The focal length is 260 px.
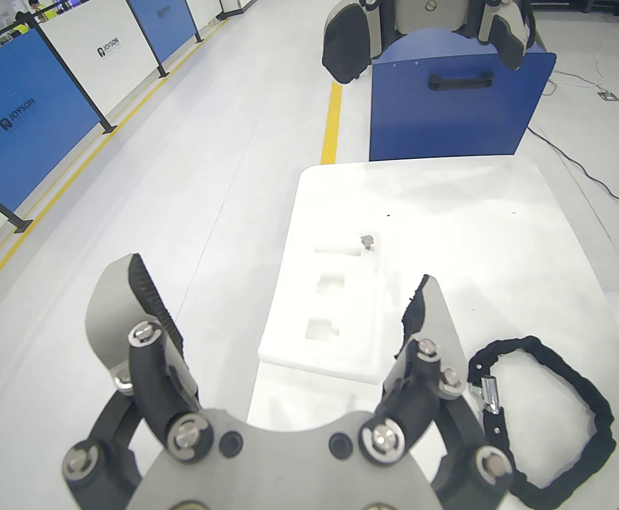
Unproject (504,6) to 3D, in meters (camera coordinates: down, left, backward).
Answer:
(-0.186, -0.147, -0.188)

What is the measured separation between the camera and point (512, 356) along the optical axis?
16.21 inches

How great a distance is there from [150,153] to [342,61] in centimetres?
258.9

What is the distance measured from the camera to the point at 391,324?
1.534 feet

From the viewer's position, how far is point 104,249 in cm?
158.2

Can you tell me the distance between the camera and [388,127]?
29.39 inches

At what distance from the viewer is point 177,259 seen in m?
1.446

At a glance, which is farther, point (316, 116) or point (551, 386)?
point (316, 116)

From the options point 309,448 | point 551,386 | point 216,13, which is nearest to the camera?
point 309,448

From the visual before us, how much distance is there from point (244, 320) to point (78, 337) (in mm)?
930

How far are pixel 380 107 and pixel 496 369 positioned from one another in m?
0.654

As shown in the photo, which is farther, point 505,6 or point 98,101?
point 98,101

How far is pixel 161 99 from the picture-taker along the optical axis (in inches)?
117.18

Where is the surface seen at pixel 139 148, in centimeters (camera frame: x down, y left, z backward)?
(-101.7, 161.2, -232.1)

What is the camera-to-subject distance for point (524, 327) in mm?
436

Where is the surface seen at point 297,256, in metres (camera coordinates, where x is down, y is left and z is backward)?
(0.004, 0.025, -0.546)

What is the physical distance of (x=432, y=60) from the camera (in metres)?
0.611

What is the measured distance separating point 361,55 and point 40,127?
10.526ft

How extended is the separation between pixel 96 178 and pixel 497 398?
296.7 centimetres

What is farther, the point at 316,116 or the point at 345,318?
the point at 316,116

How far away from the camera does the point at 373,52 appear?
237mm

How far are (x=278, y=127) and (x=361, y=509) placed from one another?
235.7 cm

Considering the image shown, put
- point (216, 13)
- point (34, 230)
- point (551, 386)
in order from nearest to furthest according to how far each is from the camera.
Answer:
1. point (551, 386)
2. point (34, 230)
3. point (216, 13)
